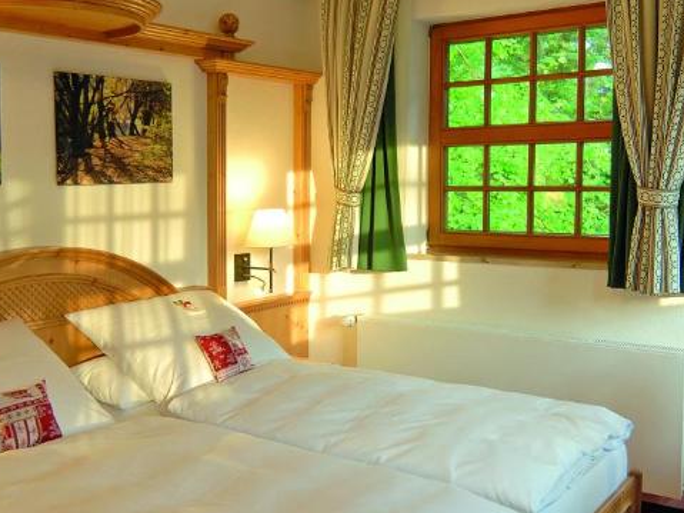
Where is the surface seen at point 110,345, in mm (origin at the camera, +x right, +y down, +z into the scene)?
(-879, 337, 3377)

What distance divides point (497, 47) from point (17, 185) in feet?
7.63

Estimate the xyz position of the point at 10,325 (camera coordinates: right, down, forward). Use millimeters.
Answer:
(-1167, 242, 3139)

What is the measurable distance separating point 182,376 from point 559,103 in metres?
2.15

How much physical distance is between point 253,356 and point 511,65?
6.26 ft

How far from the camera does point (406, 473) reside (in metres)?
2.46

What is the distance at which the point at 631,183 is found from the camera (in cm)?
366

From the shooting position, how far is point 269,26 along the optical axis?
4.49m

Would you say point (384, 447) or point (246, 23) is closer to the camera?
point (384, 447)

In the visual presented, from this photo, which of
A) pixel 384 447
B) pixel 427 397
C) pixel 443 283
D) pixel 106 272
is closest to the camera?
pixel 384 447

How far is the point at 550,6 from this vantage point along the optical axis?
13.3ft

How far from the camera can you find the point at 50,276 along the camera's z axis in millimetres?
3459

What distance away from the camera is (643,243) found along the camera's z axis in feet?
11.7

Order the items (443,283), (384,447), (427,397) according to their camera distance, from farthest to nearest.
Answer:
(443,283), (427,397), (384,447)

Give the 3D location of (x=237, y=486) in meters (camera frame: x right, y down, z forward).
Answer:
(-0.28, 0.61, 2.35)

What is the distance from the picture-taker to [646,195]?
11.6 ft

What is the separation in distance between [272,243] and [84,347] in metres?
1.07

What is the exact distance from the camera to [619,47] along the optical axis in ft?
11.9

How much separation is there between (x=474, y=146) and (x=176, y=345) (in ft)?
6.16

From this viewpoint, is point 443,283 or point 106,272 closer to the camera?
point 106,272

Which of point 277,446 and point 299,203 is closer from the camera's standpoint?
point 277,446

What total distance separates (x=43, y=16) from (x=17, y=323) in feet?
3.62

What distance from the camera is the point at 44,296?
11.3ft
